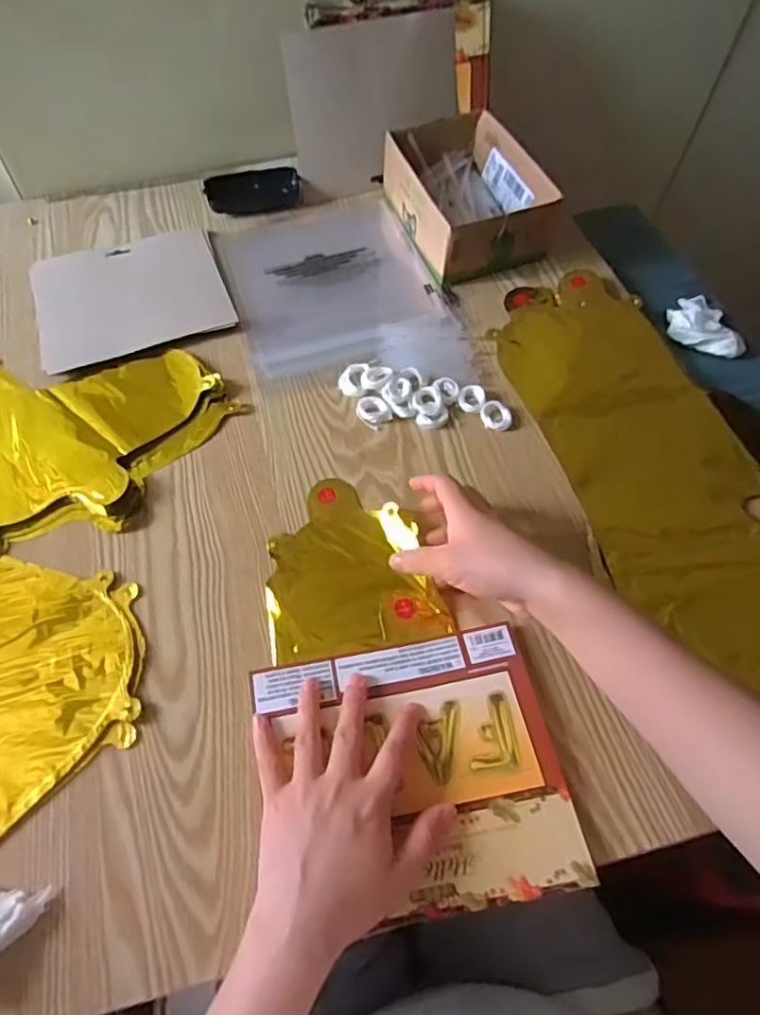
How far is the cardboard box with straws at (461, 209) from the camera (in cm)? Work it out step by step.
Edge pixels: (405, 230), (555, 184)
Physical span ≈ 17.6 cm
Span in pixels = √((555 - 405)² + (230 - 184)²) = 157 px
Focal length ≈ 610 px
Distance = focal length × physical span / span in pixels = 610 × 17.6 / 157 = 68.4 cm
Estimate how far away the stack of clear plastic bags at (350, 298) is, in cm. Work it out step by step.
Edge pixels: (215, 240), (474, 379)
Physical span ≈ 31.7 cm
Span in pixels = √((474 - 215)² + (379 - 240)²) = 294 px
Distance = focal length × physical span / span in pixels = 610 × 31.7 / 294 = 65.8 cm
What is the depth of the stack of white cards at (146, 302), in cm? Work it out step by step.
Edge pixels: (36, 322), (220, 272)
Physical span ≈ 19.8 cm
Span in pixels = √((220 - 36)² + (322 - 272)²) = 191 px
Distance = focal length × physical span / span in pixels = 610 × 19.8 / 191 = 63.2 cm
